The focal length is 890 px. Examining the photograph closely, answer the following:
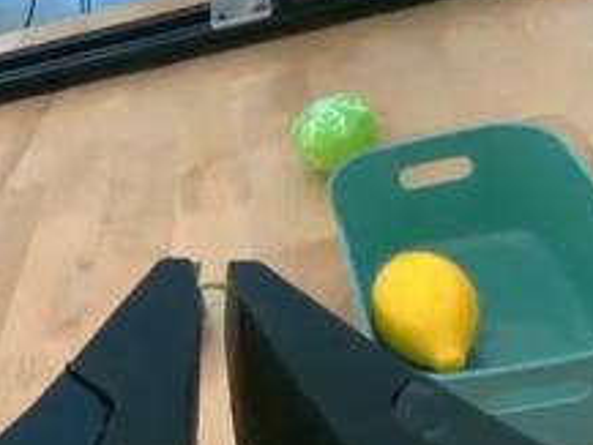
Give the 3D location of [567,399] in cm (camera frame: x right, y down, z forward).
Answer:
(8.7, 5.8, 31.9)

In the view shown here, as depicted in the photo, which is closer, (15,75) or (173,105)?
(173,105)

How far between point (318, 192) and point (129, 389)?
449mm

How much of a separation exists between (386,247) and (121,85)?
1.112ft

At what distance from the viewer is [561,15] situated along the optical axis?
0.643 m

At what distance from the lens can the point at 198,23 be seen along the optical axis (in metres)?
0.750

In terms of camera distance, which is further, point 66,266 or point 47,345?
point 66,266

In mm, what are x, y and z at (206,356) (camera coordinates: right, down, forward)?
(-44, 63, 422)

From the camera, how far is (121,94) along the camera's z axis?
68.8 centimetres

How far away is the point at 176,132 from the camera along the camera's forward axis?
0.616 m

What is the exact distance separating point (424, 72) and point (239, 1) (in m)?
0.200

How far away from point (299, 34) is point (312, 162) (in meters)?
0.225

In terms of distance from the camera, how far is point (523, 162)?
0.428 m

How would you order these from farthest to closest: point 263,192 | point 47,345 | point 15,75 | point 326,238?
point 15,75, point 263,192, point 326,238, point 47,345

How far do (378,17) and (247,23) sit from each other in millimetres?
102

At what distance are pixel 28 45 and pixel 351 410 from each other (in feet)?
2.569

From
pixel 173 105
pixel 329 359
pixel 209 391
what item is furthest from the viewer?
pixel 173 105

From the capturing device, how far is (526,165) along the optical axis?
16.83 inches

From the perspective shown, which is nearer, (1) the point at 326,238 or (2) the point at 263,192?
(1) the point at 326,238

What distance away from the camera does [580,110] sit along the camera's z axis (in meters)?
0.535

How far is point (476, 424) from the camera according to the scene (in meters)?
0.071

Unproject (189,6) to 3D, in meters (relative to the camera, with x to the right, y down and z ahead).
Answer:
(-0.094, -0.190, 0.764)

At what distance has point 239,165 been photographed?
56.3cm
